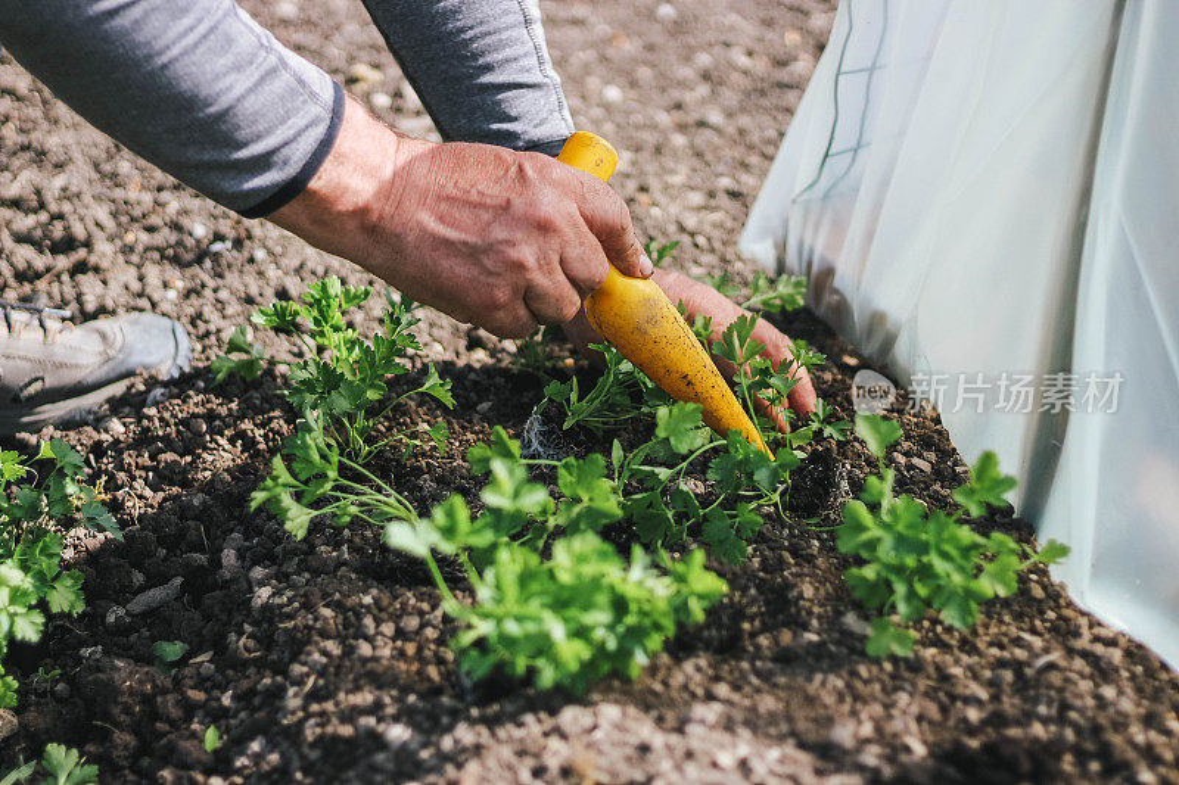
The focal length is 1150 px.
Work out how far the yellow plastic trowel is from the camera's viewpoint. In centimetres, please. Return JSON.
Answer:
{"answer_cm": 70.9}
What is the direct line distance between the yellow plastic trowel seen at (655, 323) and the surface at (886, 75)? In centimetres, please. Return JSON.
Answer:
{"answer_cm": 28.0}
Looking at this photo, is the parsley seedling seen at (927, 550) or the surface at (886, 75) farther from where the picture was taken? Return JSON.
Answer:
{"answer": "surface at (886, 75)"}
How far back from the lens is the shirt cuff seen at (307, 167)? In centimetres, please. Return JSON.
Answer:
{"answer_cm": 63.8}
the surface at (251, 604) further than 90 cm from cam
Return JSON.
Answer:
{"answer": false}
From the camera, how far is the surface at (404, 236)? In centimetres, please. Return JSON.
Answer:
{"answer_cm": 66.9}
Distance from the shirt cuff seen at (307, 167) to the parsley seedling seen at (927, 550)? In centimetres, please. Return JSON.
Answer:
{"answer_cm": 38.7}
